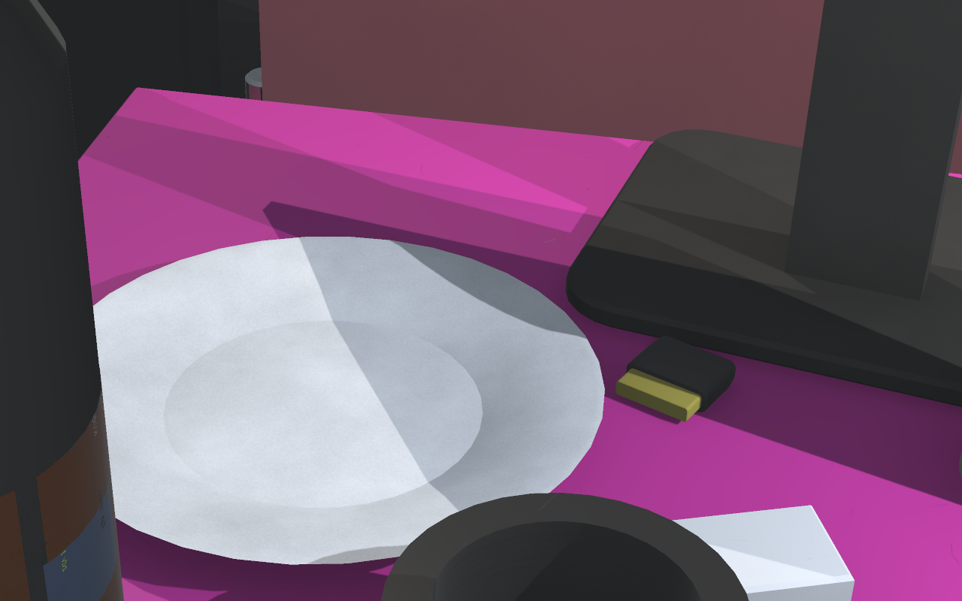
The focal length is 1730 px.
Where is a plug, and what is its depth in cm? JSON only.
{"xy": [676, 378], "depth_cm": 63.9}
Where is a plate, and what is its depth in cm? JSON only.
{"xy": [334, 397], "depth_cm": 63.3}
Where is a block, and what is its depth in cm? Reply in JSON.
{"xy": [778, 554], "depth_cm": 53.7}
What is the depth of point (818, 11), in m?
1.04
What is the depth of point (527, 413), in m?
0.62
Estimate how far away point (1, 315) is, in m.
0.32
